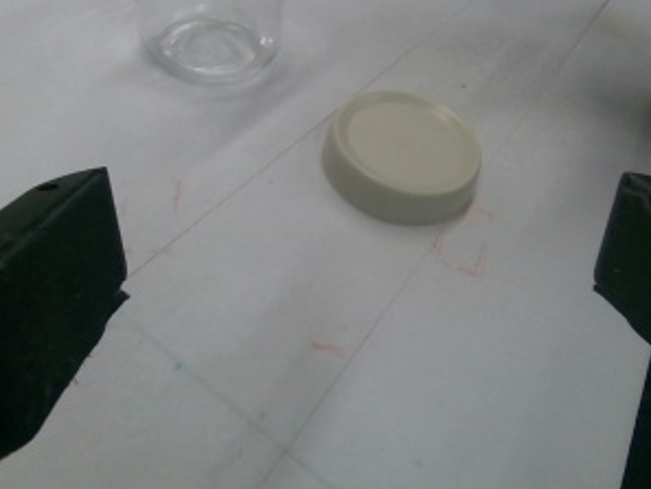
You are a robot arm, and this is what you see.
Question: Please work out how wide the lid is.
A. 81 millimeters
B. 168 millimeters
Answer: A.

